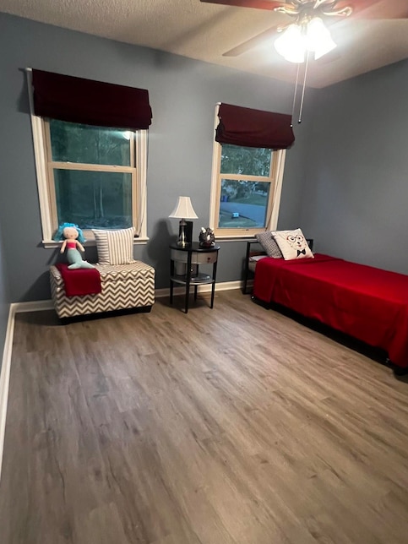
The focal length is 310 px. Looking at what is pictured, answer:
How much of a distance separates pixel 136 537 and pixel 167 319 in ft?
7.10

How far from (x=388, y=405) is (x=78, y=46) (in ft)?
12.7

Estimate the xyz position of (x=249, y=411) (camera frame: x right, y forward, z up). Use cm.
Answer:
(27, 188, -86)

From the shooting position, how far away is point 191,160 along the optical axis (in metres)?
3.78

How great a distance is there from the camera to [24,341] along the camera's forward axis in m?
2.52

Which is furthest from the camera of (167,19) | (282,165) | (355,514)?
(282,165)

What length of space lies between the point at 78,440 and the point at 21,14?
3.34 meters

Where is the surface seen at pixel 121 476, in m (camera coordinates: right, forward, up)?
(-0.38, 1.36, -0.94)

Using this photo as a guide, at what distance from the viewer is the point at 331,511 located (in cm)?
130

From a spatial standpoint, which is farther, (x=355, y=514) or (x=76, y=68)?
(x=76, y=68)

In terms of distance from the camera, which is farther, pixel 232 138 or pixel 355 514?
pixel 232 138

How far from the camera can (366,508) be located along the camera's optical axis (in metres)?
1.33

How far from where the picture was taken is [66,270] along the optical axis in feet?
9.22

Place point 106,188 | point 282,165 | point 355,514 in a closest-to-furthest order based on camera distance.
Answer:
point 355,514 → point 106,188 → point 282,165

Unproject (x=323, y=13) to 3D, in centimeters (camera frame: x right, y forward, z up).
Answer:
(71, 206, 154)

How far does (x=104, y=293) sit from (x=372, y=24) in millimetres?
3186

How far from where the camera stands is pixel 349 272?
3422 mm

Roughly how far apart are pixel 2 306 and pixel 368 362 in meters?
3.02

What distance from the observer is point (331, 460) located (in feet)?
5.14

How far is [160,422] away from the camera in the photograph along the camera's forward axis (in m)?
1.72

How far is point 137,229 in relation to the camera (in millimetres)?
3609

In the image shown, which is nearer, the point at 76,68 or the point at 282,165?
the point at 76,68

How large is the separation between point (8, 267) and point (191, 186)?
2.19 meters
